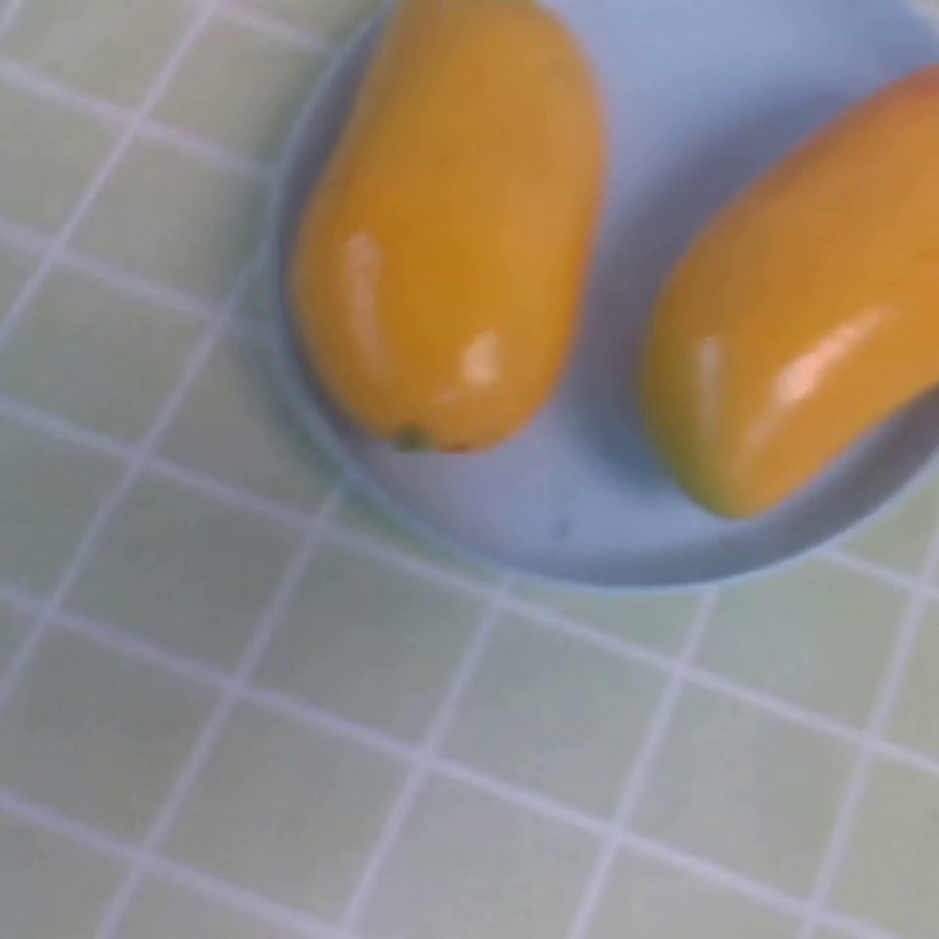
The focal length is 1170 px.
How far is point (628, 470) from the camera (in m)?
0.30
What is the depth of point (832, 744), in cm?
28.6
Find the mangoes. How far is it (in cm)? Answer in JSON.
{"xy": [447, 218], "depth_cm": 26.1}
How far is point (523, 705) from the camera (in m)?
0.28
